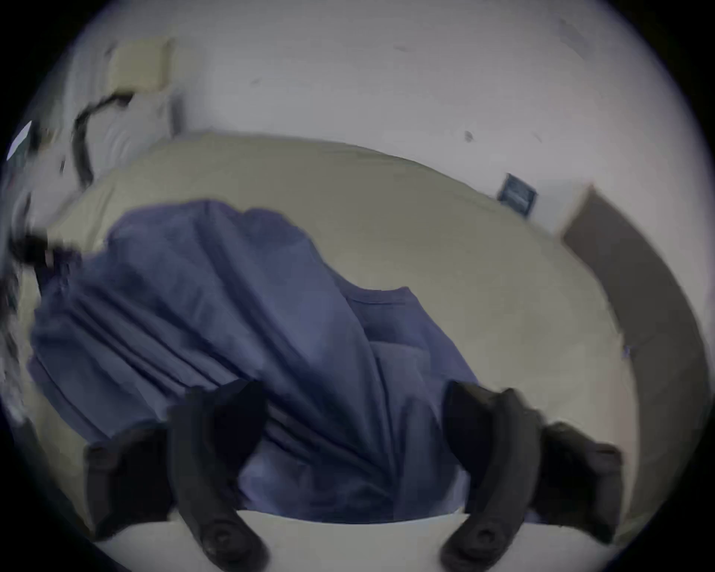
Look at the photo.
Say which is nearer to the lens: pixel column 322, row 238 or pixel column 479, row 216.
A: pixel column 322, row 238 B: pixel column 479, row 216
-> A
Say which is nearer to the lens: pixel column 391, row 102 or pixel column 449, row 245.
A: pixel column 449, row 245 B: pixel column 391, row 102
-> A
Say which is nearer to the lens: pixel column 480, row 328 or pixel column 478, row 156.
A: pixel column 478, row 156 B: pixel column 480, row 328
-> B
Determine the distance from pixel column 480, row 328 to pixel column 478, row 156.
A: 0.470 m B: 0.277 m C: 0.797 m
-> C
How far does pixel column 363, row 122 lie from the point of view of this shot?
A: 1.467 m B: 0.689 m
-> B
